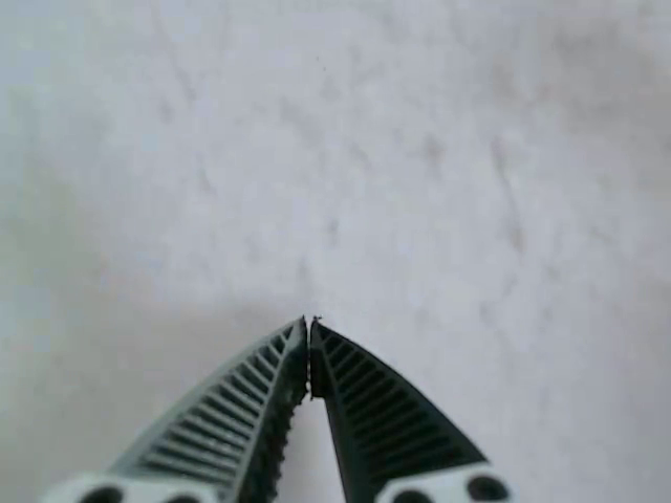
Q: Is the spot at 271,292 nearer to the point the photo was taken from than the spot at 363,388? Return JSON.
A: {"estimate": false}
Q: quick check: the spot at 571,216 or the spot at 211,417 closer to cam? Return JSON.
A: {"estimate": "spot at 211,417"}
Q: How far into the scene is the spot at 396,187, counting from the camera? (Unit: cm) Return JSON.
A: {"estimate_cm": 14.1}
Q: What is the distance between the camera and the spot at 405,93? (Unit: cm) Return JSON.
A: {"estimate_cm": 14.5}
